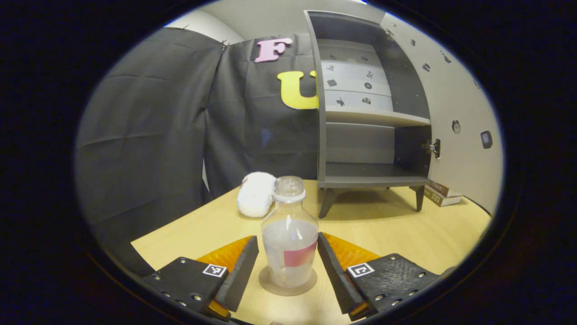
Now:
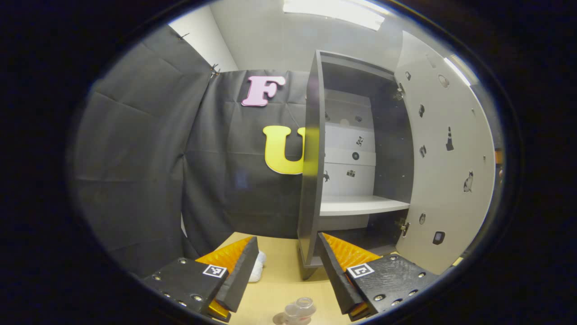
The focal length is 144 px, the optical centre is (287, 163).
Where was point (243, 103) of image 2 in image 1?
[256, 60]
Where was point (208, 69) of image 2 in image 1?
[218, 44]
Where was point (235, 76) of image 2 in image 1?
[245, 44]
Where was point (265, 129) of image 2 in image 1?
[279, 75]
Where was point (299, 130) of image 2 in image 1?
[311, 72]
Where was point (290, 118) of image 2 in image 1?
[301, 65]
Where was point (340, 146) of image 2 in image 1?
[350, 77]
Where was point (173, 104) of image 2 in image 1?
[191, 70]
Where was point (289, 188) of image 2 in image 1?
[308, 123]
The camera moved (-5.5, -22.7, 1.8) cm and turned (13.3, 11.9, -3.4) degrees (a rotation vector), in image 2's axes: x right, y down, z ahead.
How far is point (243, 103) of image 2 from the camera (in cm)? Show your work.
In image 1: (256, 60)
Lens distortion: too large to triangulate
Estimated depth ~ 91.8 cm
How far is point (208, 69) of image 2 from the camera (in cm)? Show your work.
In image 1: (218, 44)
Lens distortion: too large to triangulate
Estimated depth ~ 88.8 cm
